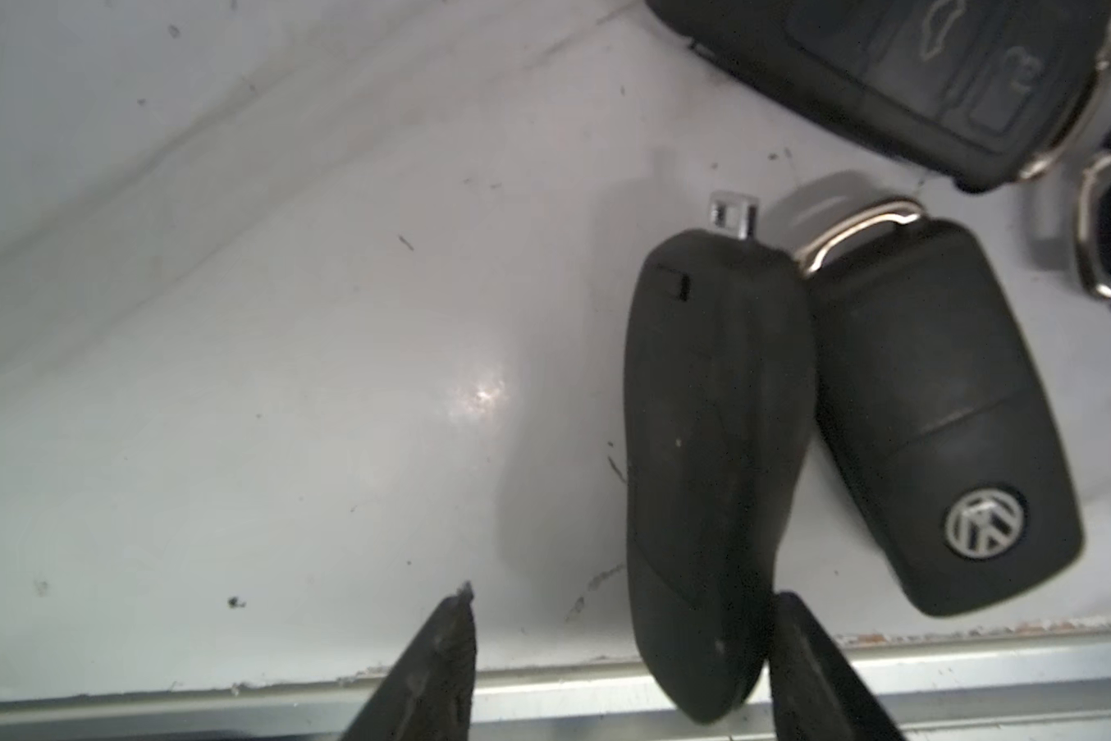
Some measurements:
So how long's the black flip key seen at <939, 407>?
Answer: 6.2 centimeters
Give the 3D distance separating the white marble tabletop seen at <180, 321> and the black flip key seen at <939, 407>.
Answer: 13.0 centimeters
